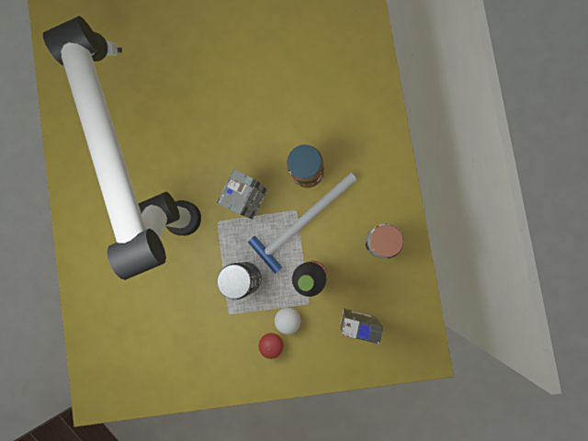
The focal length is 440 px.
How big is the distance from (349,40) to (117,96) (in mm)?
666

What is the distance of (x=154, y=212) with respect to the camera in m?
0.943

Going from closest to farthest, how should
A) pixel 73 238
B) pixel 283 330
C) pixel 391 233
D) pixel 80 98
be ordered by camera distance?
pixel 80 98, pixel 391 233, pixel 283 330, pixel 73 238

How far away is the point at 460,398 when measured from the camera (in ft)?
6.098

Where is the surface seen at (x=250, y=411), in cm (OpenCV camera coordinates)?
(-19.1, 83.3, 193.1)

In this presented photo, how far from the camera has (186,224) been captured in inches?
45.67

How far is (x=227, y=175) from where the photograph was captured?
120.3 centimetres

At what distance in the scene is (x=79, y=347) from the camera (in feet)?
3.953

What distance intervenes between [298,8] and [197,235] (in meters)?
0.681

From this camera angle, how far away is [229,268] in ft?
3.403

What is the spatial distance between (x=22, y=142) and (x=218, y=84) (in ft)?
4.613

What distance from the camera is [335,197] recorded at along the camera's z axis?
115.0cm

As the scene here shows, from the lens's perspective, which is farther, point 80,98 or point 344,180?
point 344,180

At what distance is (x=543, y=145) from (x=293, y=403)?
1.550 metres

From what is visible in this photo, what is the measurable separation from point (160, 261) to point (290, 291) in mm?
440

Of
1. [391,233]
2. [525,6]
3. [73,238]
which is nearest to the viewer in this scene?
[391,233]

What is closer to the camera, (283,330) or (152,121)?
(283,330)

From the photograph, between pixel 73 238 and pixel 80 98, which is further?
pixel 73 238

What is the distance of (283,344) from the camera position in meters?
1.129

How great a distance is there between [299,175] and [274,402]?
1265mm

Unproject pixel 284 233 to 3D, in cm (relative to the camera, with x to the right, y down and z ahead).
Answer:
(-2.5, 3.5, 115.1)

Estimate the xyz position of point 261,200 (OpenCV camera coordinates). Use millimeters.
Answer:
(-86, -52, 1172)

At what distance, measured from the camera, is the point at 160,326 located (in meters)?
1.189
